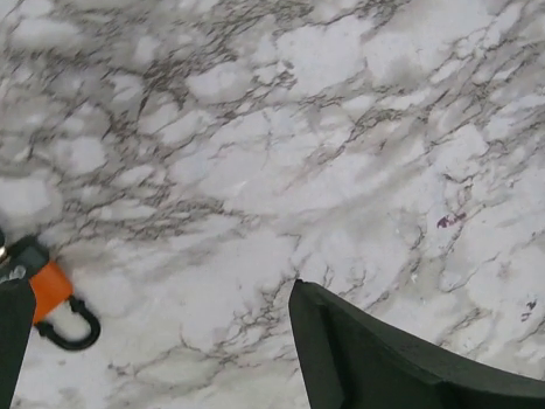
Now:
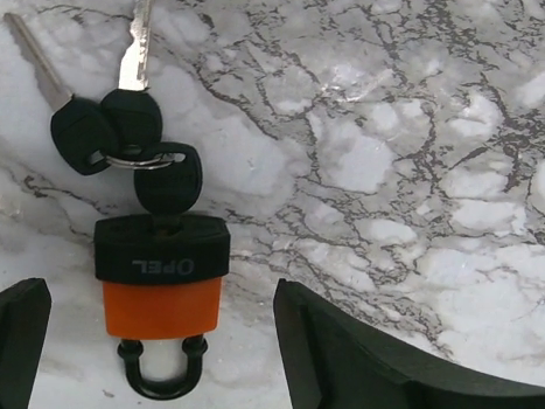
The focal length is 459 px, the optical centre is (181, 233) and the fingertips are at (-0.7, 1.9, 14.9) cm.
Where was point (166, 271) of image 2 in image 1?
[13, 280]
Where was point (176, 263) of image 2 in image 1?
[13, 272]
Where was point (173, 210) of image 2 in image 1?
out of view
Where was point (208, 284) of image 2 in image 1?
[44, 271]
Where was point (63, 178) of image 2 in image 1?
out of view
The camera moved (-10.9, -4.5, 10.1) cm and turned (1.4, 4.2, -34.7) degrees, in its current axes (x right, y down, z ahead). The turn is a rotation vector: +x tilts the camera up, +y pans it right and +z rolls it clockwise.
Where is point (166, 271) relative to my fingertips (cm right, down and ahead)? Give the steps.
Match in image 1: (13, 280)
Lens distortion: small
Without the rotation = (13, 280) rotated by (-1.4, -4.2, 34.7) degrees = (-24, 175)
Shift in x = -24 - 166 = -190 px
Pixels from centre = -24 - 181 = -205 px
Depth = (focal length * move right - pixels from centre * move ahead) / shift = (459 * (-10.9) - (-205) * 10.1) / (-190) = (-5003.1 - (-2070.5)) / (-190) = -2932.6 / (-190) = 15.4 cm
Right of the camera = (x - centre x) * depth / focal length = (166 - 181) * 15.4 / 459 = -0.5 cm
Down from the camera = (y - centre y) * depth / focal length = (271 - 233) * 15.4 / 459 = 1.3 cm
Offset = (right, down, depth) - fingertips = (-0.5, 1.3, 15.4) - (-0.7, 1.9, 14.9) = (0.2, -0.6, 0.5) cm
If I closed now, would that point be between the fingertips? maybe
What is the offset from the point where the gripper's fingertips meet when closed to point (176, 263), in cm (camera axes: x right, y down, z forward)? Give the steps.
Match in image 1: (13, 272)
Lens distortion: small
Without the rotation = (13, 272) rotated by (-1.4, -4.2, 34.7) degrees = (-20, 168)
Shift in x = -20 - 176 = -196 px
Pixels from centre = -20 - 181 = -201 px
Depth = (focal length * move right - pixels from centre * move ahead) / shift = (459 * (-10.9) - (-201) * 10.1) / (-196) = (-5003.1 - (-2030.1)) / (-196) = -2973 / (-196) = 15.2 cm
Right of the camera = (x - centre x) * depth / focal length = (176 - 181) * 15.2 / 459 = -0.2 cm
Down from the camera = (y - centre y) * depth / focal length = (263 - 233) * 15.2 / 459 = 1.0 cm
Offset = (right, down, depth) - fingertips = (-0.2, 1.0, 15.2) - (-0.7, 1.9, 14.9) = (0.5, -0.9, 0.3) cm
If I closed now, would that point be between the fingertips? maybe
